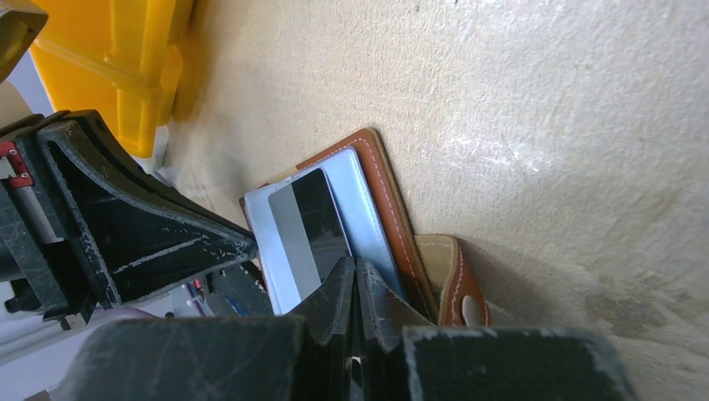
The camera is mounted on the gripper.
| the open brown card holder @ (x=391, y=218) distance to camera | 130 mm |
| point (x=121, y=205) distance to camera | 188 mm |
| point (x=554, y=177) distance to camera | 87 mm |
| point (x=79, y=32) distance to camera | 207 mm |
| point (x=191, y=299) distance to camera | 497 mm |
| point (x=653, y=370) distance to camera | 83 mm |
| depth offset point (x=63, y=71) relative to point (x=636, y=225) | 225 mm |
| 3D distance between the open brown card holder @ (x=391, y=218) and point (x=79, y=32) | 217 mm |
